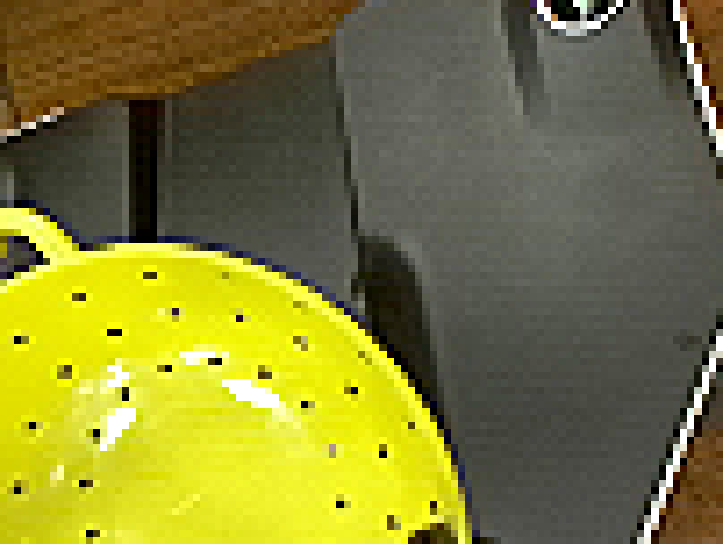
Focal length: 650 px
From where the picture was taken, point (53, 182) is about 57.2 centimetres away.
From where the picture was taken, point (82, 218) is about 55.2 centimetres away.
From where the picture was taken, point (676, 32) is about 41.0 centimetres away.
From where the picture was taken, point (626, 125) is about 40.8 centimetres away.
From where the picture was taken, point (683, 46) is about 40.7 centimetres away.
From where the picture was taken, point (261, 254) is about 51.5 centimetres away.
